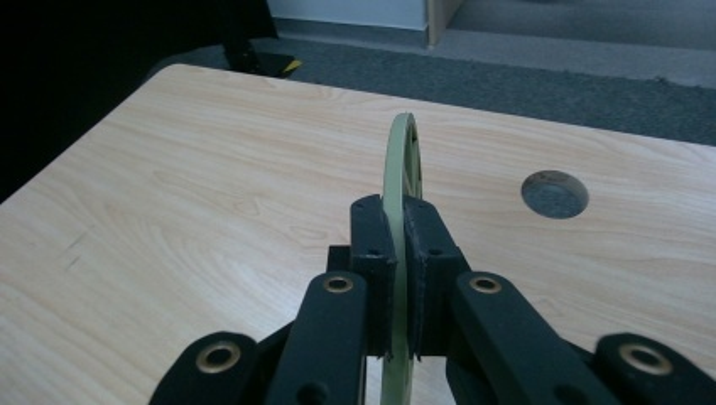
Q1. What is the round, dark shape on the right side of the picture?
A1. It is a round hole cut through the tabletop.

Q2. Find the distance between the spot at pixel (693, 181) and the camera. Give it in mm. No need to be exact. Spell it out.
A2. Two hundred eighty-one millimetres.

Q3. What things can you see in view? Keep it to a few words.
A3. Gripper, pale green disc-like object, wooden table, grey carpet

Q4. Identify the one closer to the camera: the upright plate at (397, 188) or the spot at pixel (627, 120).
A4. The upright plate at (397, 188).

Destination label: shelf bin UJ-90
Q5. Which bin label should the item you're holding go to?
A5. Shelf bin UJ-90

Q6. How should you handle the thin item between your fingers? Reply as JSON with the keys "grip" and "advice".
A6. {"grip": "firm but gentle", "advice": "Keep it steady, move slowly and lower it to the surface before letting go."}

Q7. Along the viewing direction, how far away is the spot at pixel (260, 294) in mm? No need to be exact. Spell it out.
A7. Two hundred ninety-one millimetres.

